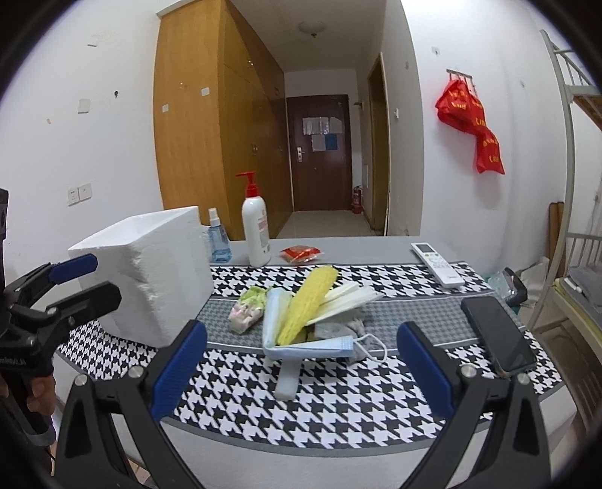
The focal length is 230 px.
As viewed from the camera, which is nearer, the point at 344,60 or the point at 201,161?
the point at 201,161

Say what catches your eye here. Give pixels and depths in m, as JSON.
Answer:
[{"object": "foam box", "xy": [151, 271], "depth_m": 0.233}]

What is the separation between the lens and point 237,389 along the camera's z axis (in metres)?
0.215

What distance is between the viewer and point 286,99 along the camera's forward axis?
322.9 centimetres

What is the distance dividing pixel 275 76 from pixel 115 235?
3.371 metres

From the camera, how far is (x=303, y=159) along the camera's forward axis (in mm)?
3650

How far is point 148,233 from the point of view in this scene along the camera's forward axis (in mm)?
228

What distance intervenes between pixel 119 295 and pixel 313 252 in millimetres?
404

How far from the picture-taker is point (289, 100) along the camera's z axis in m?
3.244

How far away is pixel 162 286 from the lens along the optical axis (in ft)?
0.831

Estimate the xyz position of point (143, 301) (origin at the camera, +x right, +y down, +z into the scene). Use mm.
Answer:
(-191, 55, 228)

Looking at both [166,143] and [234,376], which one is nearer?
[234,376]

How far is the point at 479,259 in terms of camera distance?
1.303 metres

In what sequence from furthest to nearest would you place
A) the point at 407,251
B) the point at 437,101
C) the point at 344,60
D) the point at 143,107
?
the point at 344,60
the point at 143,107
the point at 437,101
the point at 407,251

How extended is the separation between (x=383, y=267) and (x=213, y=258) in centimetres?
38.5

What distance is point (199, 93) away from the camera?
3.855 feet

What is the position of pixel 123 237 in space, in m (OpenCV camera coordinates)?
(-0.352, -0.037, 0.355)

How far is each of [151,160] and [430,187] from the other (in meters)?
1.918
